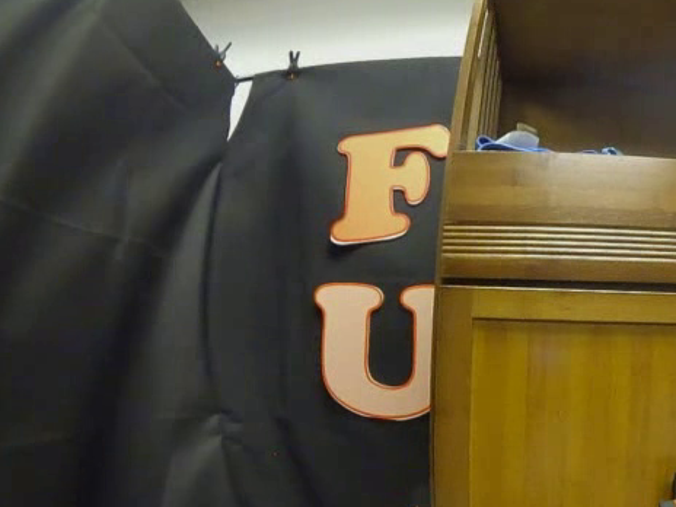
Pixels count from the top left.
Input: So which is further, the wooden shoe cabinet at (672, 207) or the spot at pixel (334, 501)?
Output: The spot at pixel (334, 501).
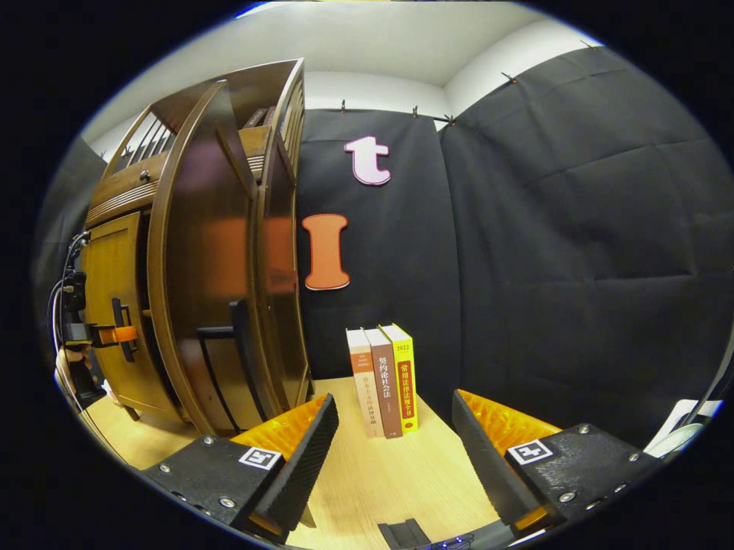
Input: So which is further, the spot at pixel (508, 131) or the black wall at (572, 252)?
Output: The spot at pixel (508, 131).
